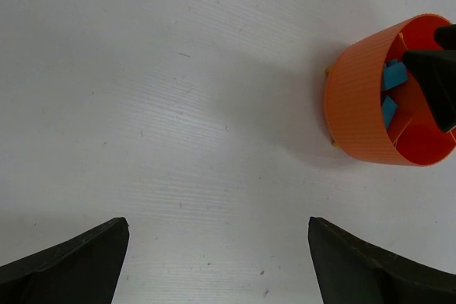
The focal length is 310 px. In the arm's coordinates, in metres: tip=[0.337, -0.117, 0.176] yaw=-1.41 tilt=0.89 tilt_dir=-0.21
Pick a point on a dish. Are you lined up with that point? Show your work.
Dish: at (362, 101)
Where the gripper would land if lowered straight down: (153, 195)
Gap right in the image ≈ 0.202 m
Gap up in the image ≈ 0.094 m
Image right, in the arm's axes = (cos(yaw), sin(yaw)) = (cos(-1.41), sin(-1.41)) = (0.160, -0.987)
Image up, in the arm's axes = (-sin(yaw), cos(yaw)) = (0.987, 0.160)
Move = gap right × image right + gap up × image up = 0.202 × (0.160, -0.987) + 0.094 × (0.987, 0.160) = (0.125, -0.184) m
Target = tip + move = (0.337, -0.117) + (0.125, -0.184) = (0.462, -0.301) m
Length of the move = √(0.125² + (-0.184)²) = 0.222 m
Lined up (within 0.02 m)? 0.222 ≥ 0.02, so no
